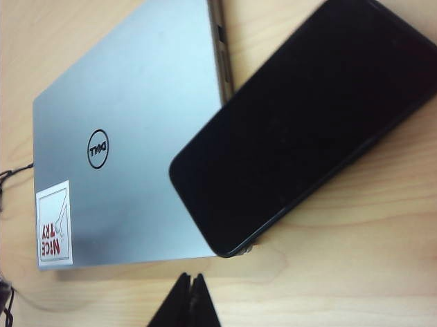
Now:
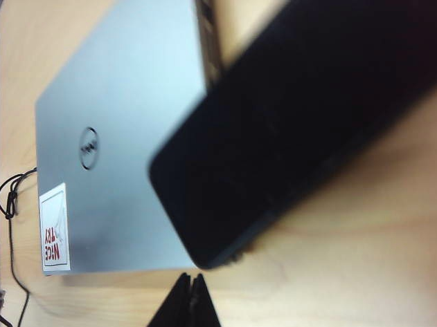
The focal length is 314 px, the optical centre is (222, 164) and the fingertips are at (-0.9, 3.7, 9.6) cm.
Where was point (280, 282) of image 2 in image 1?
[282, 268]
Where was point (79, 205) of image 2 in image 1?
[84, 202]
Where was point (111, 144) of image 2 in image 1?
[121, 147]
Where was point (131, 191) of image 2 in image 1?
[143, 189]
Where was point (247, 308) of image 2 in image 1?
[252, 292]
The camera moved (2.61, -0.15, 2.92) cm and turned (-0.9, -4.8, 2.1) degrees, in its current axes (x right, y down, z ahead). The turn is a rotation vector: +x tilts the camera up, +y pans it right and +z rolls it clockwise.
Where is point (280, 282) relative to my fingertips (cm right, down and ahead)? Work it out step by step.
In image 1: (282, 268)
Lens distortion: small
Corrected for the turn = (282, 268) rotated by (0.9, 4.8, -2.1) degrees = (313, 262)
Parallax in x = 313 - 280 = 33 px
Pixels from centre = 313 - 222 = 91 px
Depth = (focal length * move right - pixels from centre * move ahead) / parallax = (314 * 2.61 - 91 * 2.92) / 33 = (819.54 - 265.72) / 33 = 553.82 / 33 = 16.8 cm
Right of the camera = (x - centre x) * depth / focal length = (280 - 222) * 16.8 / 314 = 3.1 cm
Down from the camera = (y - centre y) * depth / focal length = (282 - 164) * 16.8 / 314 = 6.3 cm
Offset = (right, down, depth) - fingertips = (3.1, 6.3, 16.8) - (-0.9, 3.7, 9.6) = (4.0, 2.6, 7.2) cm
If I closed now, would that point be between the fingertips? no
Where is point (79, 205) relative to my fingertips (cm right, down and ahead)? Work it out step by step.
In image 1: (84, 202)
Lens distortion: small
Corrected for the turn = (84, 202) rotated by (0.9, 4.8, -2.1) degrees = (116, 200)
Parallax in x = 116 - 79 = 37 px
Pixels from centre = 116 - 222 = -106 px
Depth = (focal length * move right - pixels from centre * move ahead) / parallax = (314 * 2.61 - (-106) * 2.92) / 37 = (819.54 - (-309.52)) / 37 = 1129.06 / 37 = 30.5 cm
Right of the camera = (x - centre x) * depth / focal length = (79 - 222) * 30.5 / 314 = -13.9 cm
Down from the camera = (y - centre y) * depth / focal length = (205 - 164) * 30.5 / 314 = 4.0 cm
Offset = (right, down, depth) - fingertips = (-13.9, 4.0, 30.5) - (-0.9, 3.7, 9.6) = (-13.0, 0.3, 20.9) cm
If I closed now, would that point be between the fingertips? no
